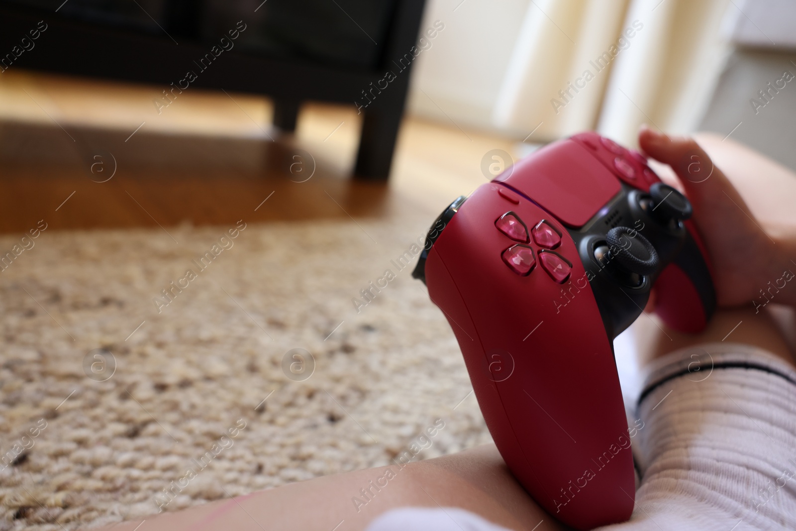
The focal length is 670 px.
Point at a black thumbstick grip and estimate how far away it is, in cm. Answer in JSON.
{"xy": [632, 250], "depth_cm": 18.8}
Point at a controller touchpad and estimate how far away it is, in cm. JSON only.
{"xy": [565, 181], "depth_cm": 20.9}
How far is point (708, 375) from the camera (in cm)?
23.4
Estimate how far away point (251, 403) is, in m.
0.262
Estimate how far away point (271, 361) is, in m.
0.288
